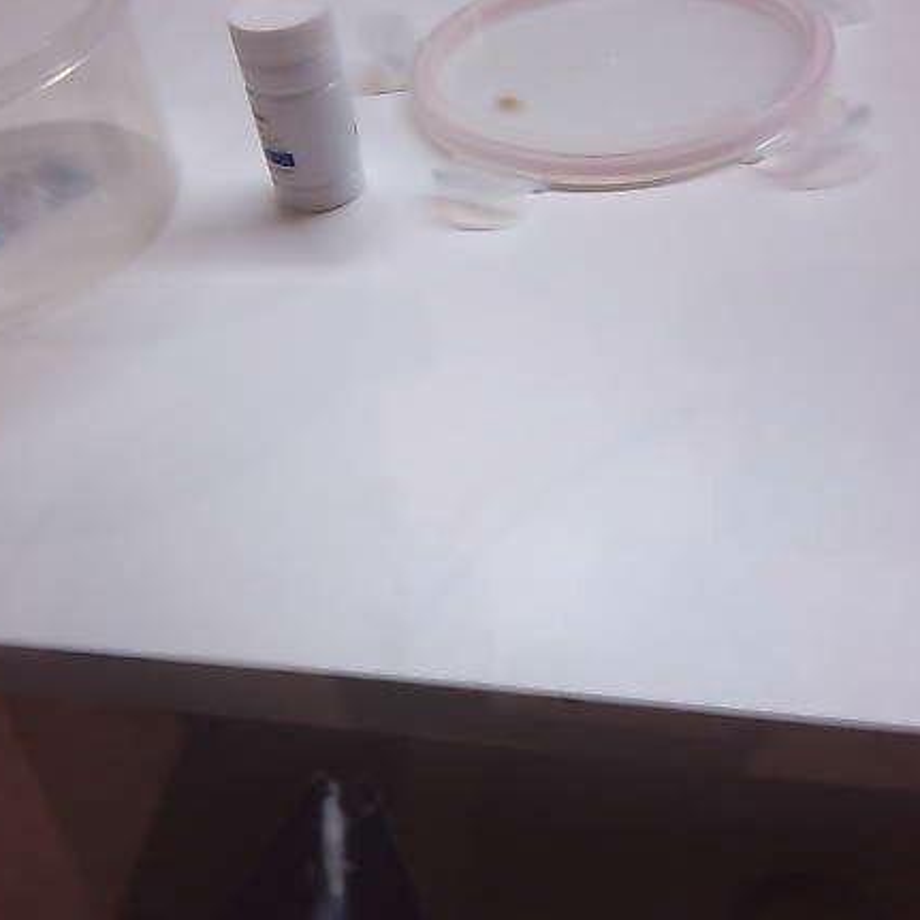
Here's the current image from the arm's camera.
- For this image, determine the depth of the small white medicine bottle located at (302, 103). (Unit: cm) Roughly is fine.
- The distance between the lens and the small white medicine bottle located at (302, 103) is 30 cm.
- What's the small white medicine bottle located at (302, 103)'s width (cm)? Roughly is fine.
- To grasp the small white medicine bottle located at (302, 103), the gripper must open about 3 cm.
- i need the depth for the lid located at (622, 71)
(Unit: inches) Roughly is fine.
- From where the picture was taken, the lid located at (622, 71) is about 14 in away.
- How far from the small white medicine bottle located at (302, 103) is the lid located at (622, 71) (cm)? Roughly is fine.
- Going straight from the lid located at (622, 71) to the small white medicine bottle located at (302, 103) covers 13 cm.
